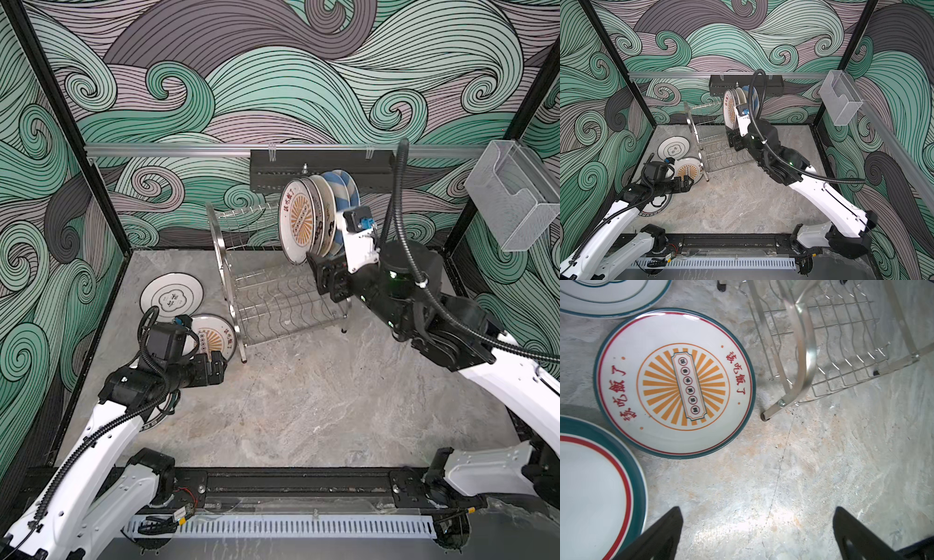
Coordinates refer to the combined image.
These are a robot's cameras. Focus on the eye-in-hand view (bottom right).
> how much do i slide the jaws over and up or down so they're lined up on the orange-sunburst plate at pixel (674, 386)
11.7 centimetres left; 3.1 centimetres up
> Is the teal-rimmed plate at pixel (584, 486) left or right of the gripper, and by how much?
20.3 centimetres left
> Moving forward 20 centimetres along where it's aimed, does the hand stay short of the teal-rimmed plate at pixel (584, 486)? (Y/N)
N
> how far do the fingers have to go forward to get to the orange-sunburst plate at pixel (674, 386)
16.6 centimetres
